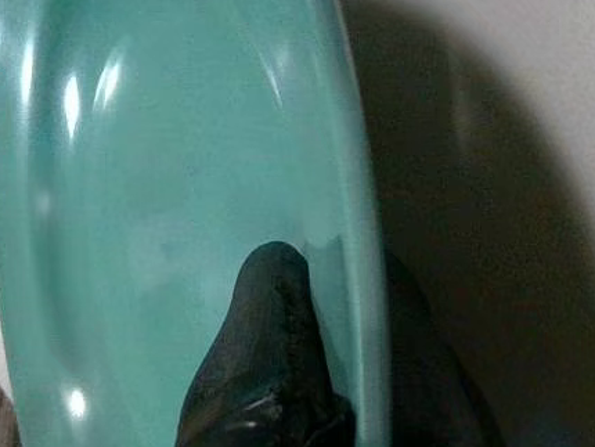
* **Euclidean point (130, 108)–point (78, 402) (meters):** 0.104
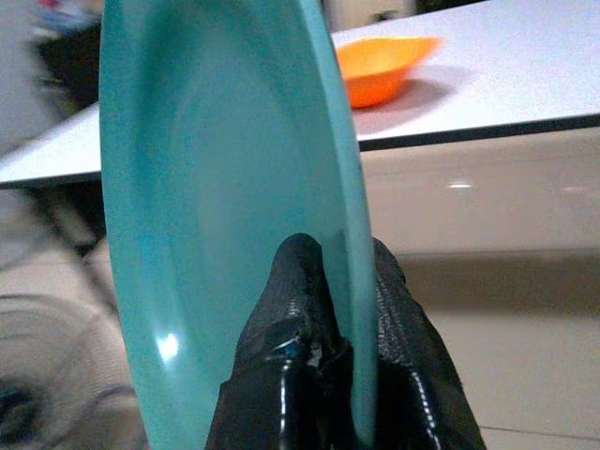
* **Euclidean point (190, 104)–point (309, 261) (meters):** 0.100
